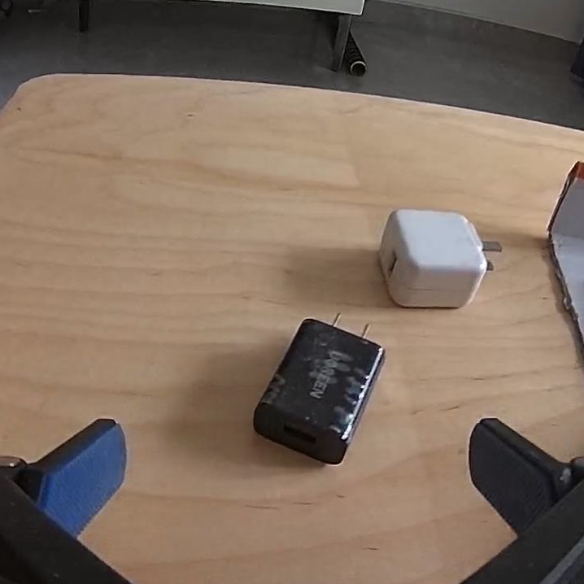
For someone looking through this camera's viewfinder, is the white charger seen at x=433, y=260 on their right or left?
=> right
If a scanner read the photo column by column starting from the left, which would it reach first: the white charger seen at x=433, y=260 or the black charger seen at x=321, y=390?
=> the black charger
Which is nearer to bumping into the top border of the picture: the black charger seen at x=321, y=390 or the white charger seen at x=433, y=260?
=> the white charger
